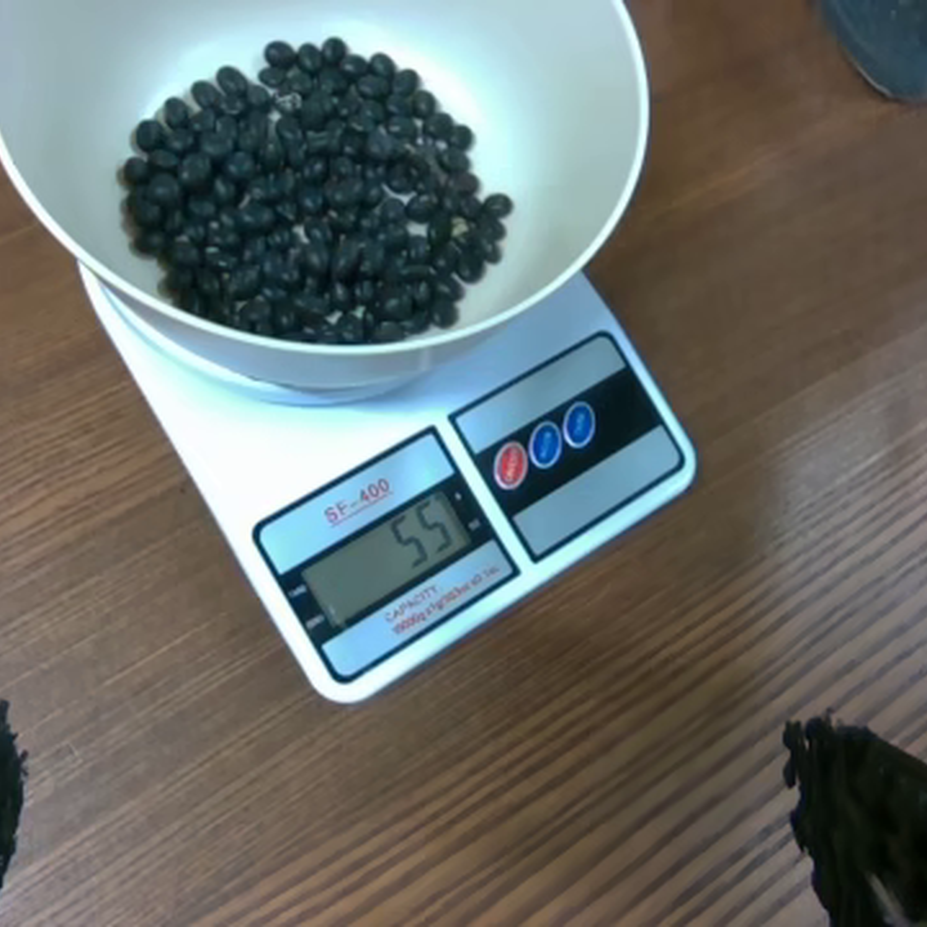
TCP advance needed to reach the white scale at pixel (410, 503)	6.4 inches.
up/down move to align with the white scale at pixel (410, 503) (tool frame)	2.2 inches down.
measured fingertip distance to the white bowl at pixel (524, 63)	9.2 inches.
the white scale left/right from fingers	0.2 inches left.
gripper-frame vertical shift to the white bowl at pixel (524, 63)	2.8 inches up.
